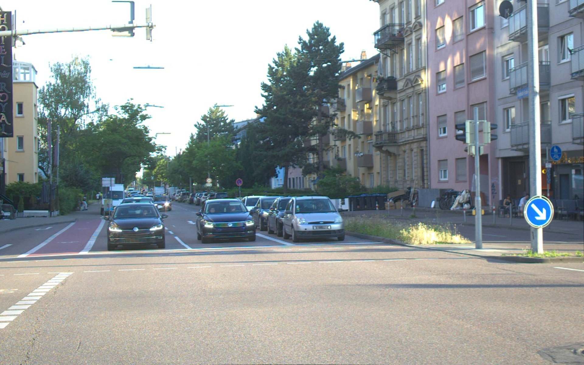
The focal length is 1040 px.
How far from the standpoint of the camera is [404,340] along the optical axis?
9.30 meters

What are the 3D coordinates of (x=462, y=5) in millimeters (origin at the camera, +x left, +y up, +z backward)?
(-10609, 10625, -64130)

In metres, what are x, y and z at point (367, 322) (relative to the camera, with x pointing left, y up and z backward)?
(-0.77, -1.43, -10.39)

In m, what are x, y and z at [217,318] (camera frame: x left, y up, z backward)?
(0.76, -1.45, -10.87)

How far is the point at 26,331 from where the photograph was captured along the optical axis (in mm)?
10265

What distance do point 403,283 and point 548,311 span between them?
332cm

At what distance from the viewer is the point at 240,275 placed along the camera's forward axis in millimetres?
16495

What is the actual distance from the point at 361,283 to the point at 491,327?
4493 millimetres

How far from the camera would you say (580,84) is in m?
47.1

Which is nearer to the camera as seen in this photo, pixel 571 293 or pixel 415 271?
pixel 571 293

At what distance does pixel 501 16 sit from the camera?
187 ft

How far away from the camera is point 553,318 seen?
10.6 metres

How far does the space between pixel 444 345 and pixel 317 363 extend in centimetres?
129

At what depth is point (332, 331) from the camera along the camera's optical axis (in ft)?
32.1

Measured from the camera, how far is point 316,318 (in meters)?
10.8

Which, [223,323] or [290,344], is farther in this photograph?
[223,323]

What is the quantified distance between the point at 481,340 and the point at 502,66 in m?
49.5

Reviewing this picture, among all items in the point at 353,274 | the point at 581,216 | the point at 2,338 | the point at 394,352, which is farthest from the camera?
the point at 581,216

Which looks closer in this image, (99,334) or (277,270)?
(99,334)

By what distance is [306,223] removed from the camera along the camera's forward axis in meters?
32.9

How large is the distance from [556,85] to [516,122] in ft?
12.7

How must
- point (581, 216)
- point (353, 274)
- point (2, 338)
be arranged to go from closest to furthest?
point (2, 338)
point (353, 274)
point (581, 216)

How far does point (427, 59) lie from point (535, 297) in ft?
197
